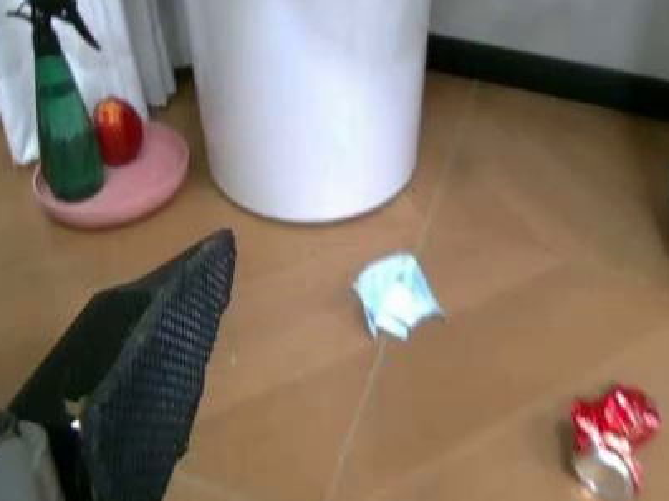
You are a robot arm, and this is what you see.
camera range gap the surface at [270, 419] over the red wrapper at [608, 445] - 4.0 inches
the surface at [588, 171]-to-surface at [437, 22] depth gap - 9.8 inches
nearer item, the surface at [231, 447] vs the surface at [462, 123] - the surface at [231, 447]
